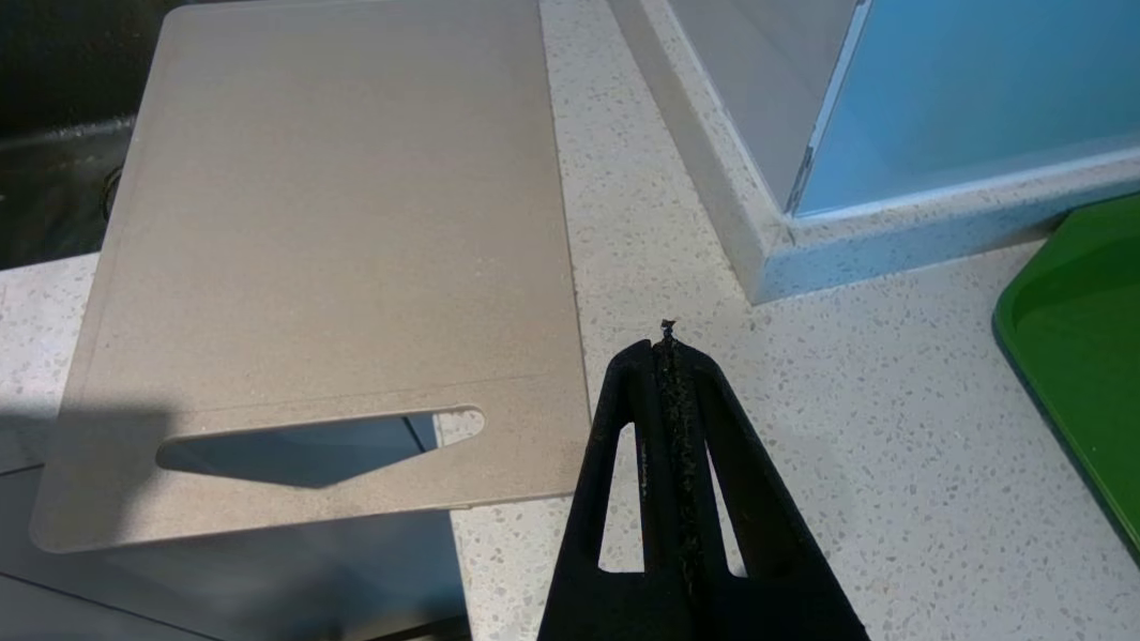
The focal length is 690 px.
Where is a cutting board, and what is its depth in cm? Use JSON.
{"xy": [335, 235], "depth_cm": 36.5}
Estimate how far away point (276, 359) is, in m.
0.332
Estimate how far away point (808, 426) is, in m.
0.316
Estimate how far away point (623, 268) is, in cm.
35.7
